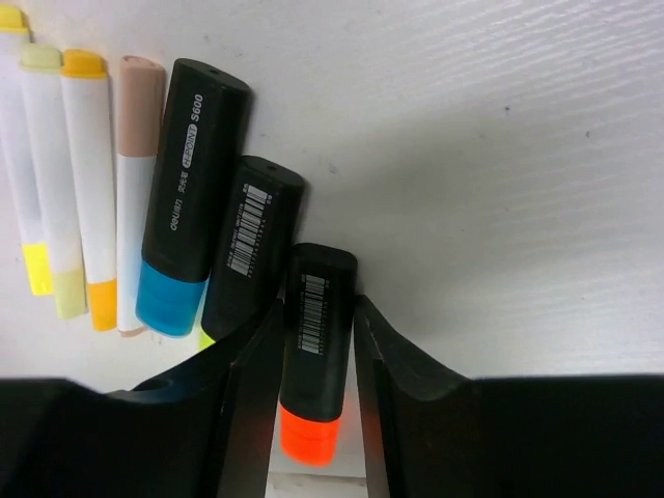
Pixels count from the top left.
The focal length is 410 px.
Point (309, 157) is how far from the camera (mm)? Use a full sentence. Measured from the camera, point (309, 157) is 131mm away.
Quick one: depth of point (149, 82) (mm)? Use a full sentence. Point (149, 82) is at a depth of 132mm.
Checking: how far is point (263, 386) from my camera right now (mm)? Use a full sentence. Point (263, 386) is at a depth of 98mm.
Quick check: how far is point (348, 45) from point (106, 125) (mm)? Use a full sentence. The distance from point (348, 45) to point (106, 125) is 92mm.
